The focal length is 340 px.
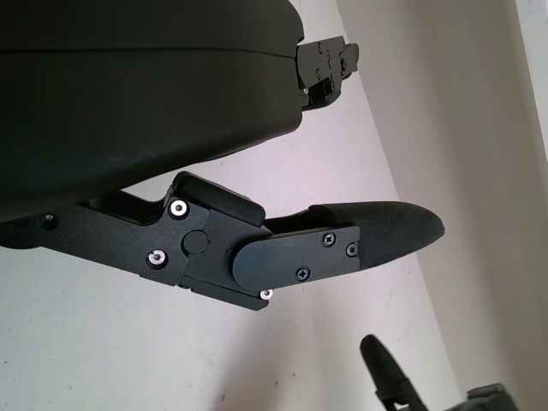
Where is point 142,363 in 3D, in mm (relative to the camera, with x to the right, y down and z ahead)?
(-70, 86, 178)

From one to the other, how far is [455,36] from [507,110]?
0.119 meters

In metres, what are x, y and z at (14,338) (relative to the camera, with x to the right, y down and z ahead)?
(-0.108, 0.057, 0.139)

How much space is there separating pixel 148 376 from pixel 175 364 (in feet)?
0.057

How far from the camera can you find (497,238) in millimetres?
510

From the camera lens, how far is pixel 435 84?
47.3 cm

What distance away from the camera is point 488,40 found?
417 mm

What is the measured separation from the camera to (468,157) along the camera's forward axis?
1.598 feet

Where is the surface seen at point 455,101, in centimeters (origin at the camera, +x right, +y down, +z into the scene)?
(25.5, -14.2, 46.8)

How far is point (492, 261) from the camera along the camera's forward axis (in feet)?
1.732

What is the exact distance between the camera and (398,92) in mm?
506

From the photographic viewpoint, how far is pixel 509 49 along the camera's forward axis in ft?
1.343

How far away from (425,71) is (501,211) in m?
0.234

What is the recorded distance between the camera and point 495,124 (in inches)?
17.75

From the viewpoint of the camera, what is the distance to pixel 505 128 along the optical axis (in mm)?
446
